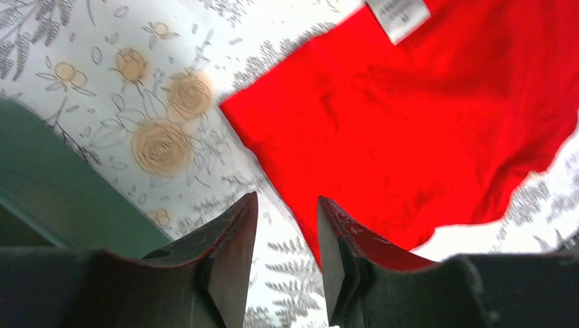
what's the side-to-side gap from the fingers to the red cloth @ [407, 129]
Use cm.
9.1 cm right

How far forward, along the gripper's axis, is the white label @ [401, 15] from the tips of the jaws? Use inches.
Roughly 5.3 in

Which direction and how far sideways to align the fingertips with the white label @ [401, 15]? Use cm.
8.0 cm right

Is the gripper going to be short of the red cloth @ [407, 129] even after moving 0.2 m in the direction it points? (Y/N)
N

